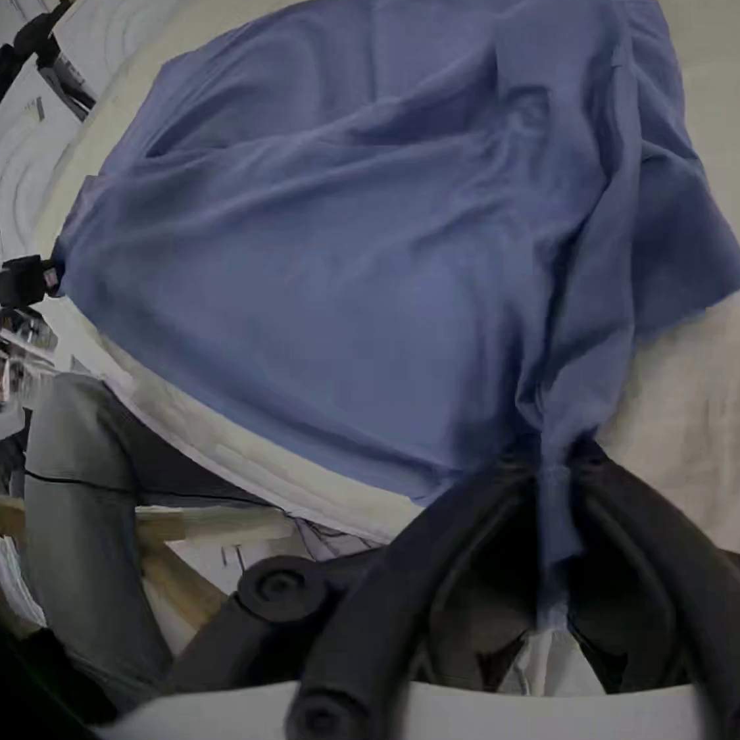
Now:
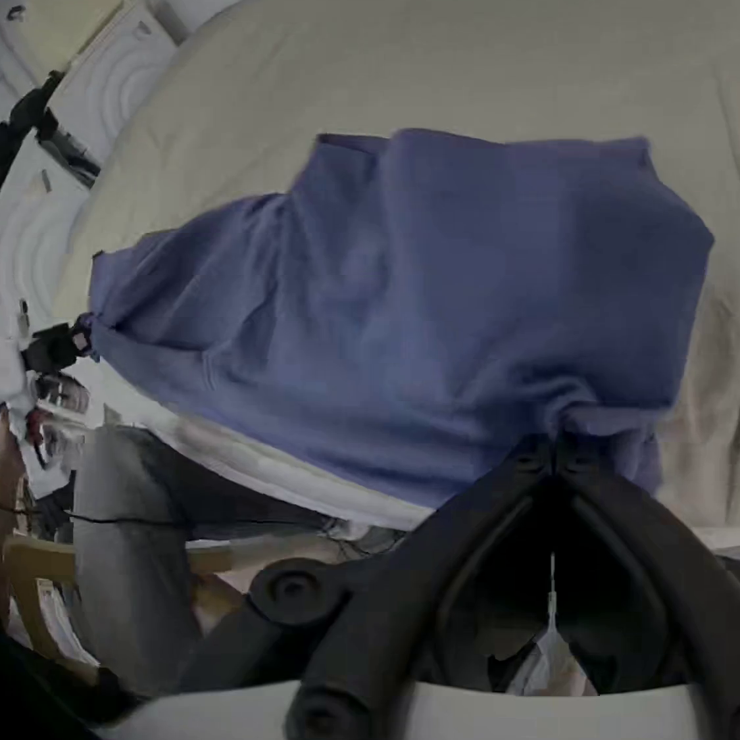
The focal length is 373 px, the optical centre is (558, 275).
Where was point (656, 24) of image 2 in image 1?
[712, 26]
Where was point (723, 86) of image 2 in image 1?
out of view
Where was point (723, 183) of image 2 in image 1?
out of view
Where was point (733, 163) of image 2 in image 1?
out of view
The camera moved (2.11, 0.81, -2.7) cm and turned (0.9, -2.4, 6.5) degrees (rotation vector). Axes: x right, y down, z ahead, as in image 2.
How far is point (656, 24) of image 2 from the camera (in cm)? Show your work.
Same point in image 1: (712, 26)
Lens distortion: too large to triangulate
Depth ≈ 22.9 cm
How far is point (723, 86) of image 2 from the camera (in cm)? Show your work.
Same point in image 1: out of view, so can't triangulate
Depth ≈ 19.9 cm
